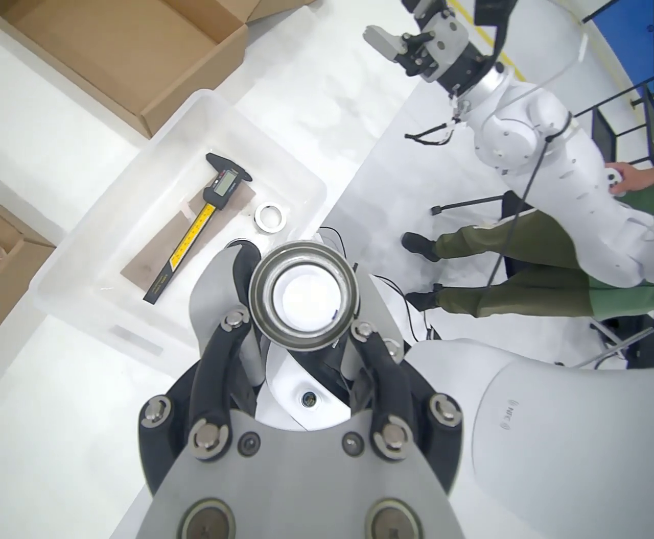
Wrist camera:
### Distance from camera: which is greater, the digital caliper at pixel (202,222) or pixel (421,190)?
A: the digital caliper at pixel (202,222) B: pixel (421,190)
B

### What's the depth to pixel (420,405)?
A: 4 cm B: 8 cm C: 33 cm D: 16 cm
B

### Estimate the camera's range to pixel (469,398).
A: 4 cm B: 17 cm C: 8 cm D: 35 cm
D

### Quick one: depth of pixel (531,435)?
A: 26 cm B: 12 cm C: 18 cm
A

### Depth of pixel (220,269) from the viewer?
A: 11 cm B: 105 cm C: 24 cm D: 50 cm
A

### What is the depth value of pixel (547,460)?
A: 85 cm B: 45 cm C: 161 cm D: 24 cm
D

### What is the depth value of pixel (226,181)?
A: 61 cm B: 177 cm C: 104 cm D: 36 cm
D

